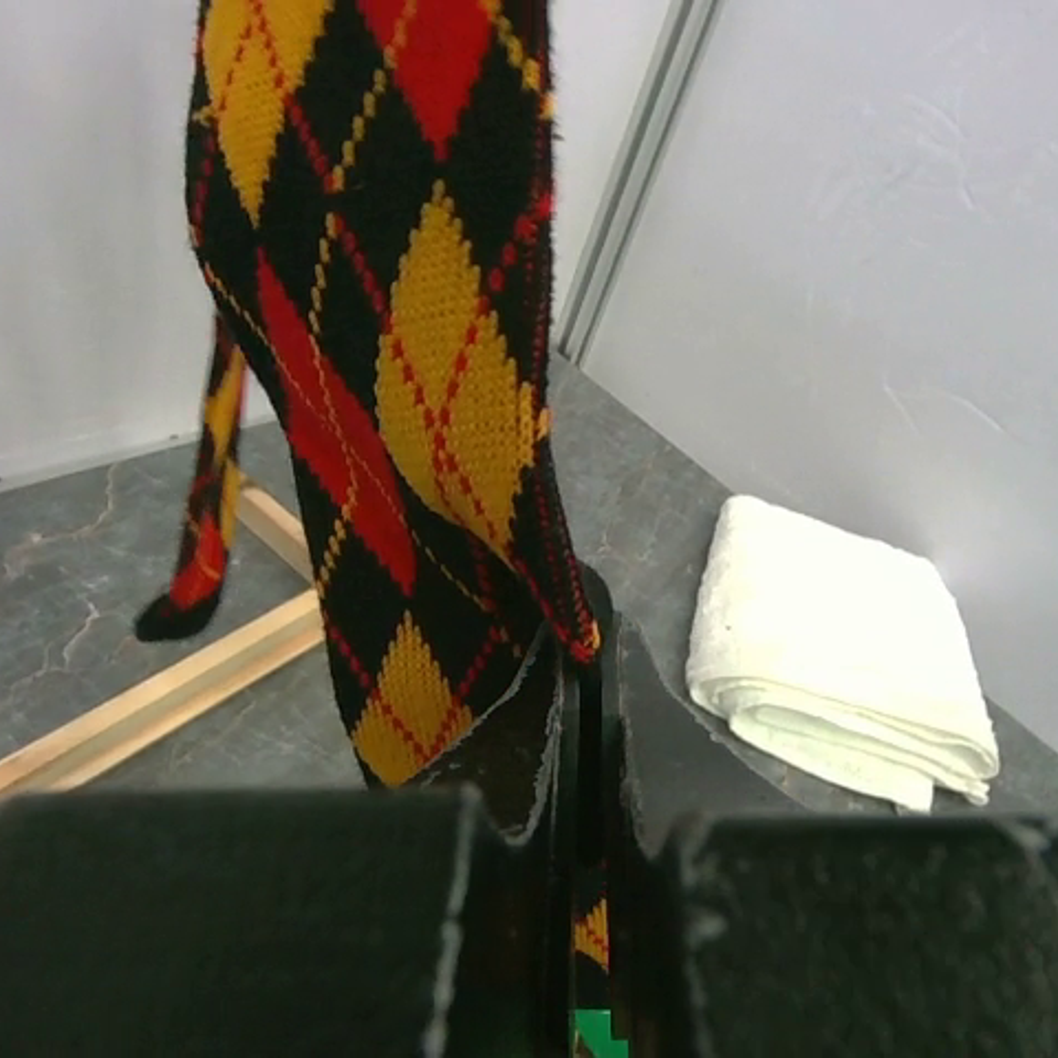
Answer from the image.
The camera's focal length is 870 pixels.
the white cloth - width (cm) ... 21.2
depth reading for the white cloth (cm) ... 58.3
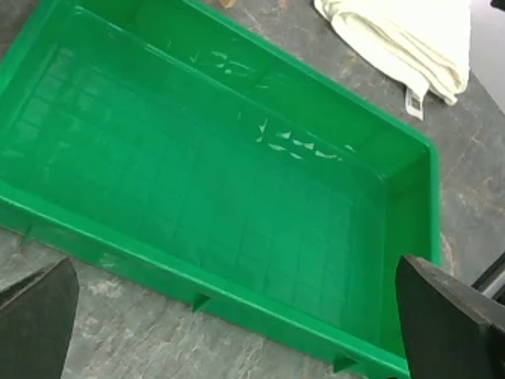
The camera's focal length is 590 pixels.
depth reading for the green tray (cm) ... 47.6
